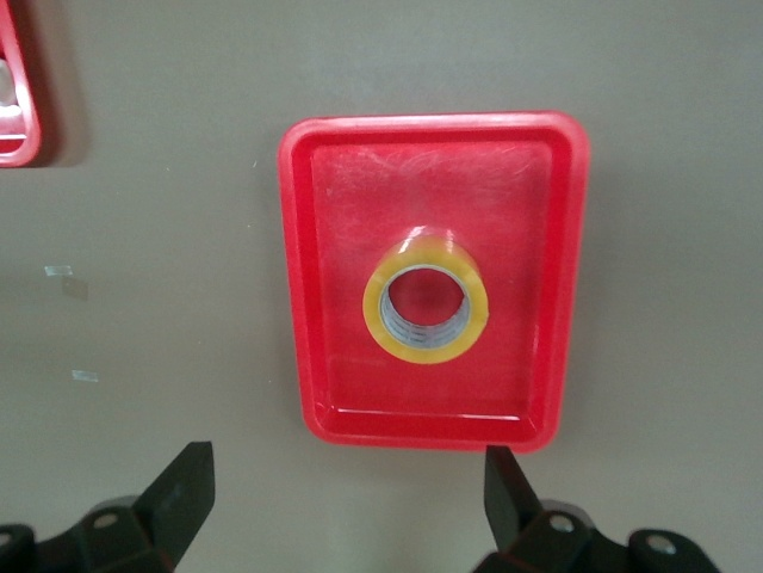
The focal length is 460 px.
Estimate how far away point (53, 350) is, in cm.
54.1
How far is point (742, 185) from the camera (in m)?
0.398
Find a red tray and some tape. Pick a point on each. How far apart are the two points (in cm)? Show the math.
Red tray: pixel (494, 182), depth ≈ 41.8 cm
Tape: pixel (409, 340), depth ≈ 43.9 cm
Difference across the image ≈ 16.5 cm
Depth difference = 43.9 − 41.8 = 2.1 cm
Distance = √(difference across the image² + depth difference²) = √(16.5² + 2.1²) = 16.6 cm
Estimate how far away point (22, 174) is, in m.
0.472
